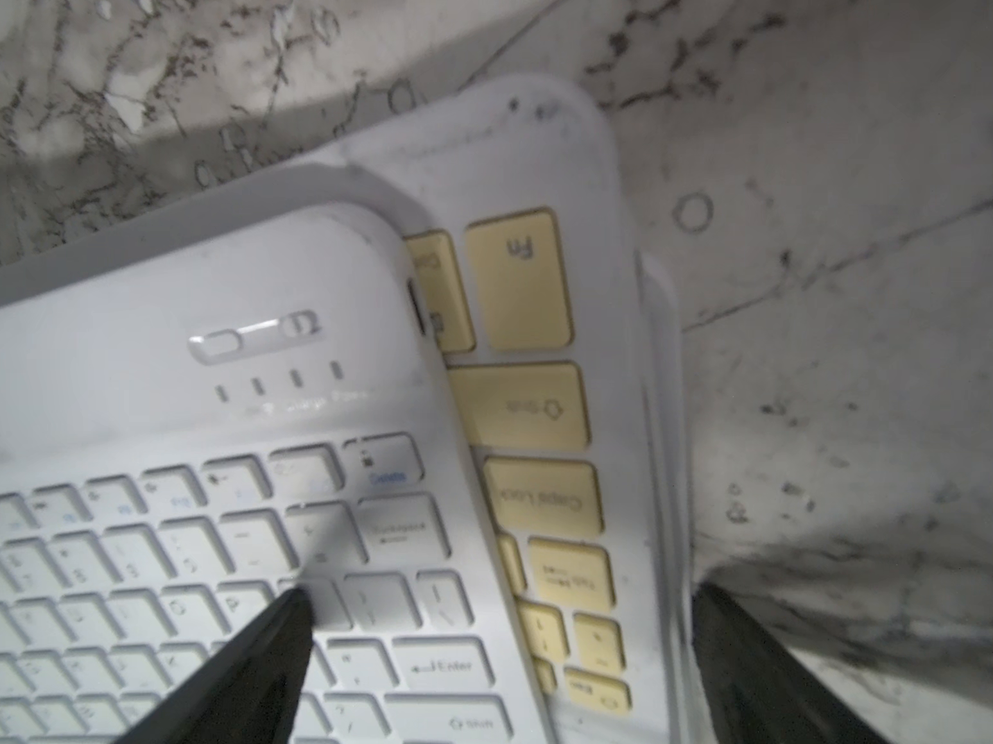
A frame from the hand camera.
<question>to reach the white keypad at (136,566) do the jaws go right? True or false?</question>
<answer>False.</answer>
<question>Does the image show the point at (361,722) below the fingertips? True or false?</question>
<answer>True.</answer>
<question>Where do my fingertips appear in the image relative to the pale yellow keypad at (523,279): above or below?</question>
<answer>Below.</answer>
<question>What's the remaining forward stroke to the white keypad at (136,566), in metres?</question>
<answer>0.011</answer>
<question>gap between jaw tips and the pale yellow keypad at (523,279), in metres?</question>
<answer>0.071</answer>
